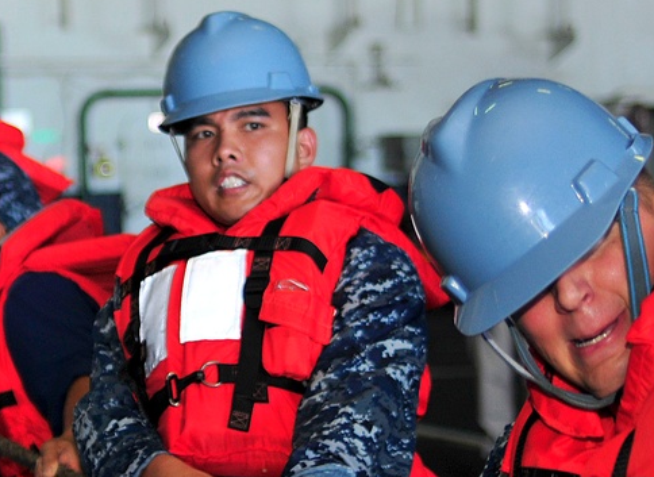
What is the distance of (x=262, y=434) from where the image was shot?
258cm

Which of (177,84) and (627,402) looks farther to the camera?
(177,84)

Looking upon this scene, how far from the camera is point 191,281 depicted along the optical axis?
107 inches

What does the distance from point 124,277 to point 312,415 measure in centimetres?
62

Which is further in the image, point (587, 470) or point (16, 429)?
point (16, 429)

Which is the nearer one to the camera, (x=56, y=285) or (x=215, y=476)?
(x=215, y=476)

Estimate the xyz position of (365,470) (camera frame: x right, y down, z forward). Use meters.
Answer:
(0.06, 0.38, 2.48)

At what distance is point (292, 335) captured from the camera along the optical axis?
2604 millimetres

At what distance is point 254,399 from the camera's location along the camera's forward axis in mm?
2599

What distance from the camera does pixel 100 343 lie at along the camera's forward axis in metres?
2.96

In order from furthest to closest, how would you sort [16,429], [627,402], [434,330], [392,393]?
[434,330], [16,429], [392,393], [627,402]

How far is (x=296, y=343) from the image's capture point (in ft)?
8.54

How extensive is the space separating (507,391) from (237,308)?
5.39m

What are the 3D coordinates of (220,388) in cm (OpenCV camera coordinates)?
(-18, 26, 262)

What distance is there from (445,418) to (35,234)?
636cm

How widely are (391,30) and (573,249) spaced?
48.8 feet

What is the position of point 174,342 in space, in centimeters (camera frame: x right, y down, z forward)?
(-27, 19, 269)

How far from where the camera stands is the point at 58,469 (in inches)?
122

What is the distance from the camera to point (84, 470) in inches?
114

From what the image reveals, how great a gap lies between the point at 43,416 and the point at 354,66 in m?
13.3

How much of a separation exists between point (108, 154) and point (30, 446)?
12419mm

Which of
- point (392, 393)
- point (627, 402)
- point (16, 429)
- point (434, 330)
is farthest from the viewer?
point (434, 330)

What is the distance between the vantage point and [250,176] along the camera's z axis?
2.89m
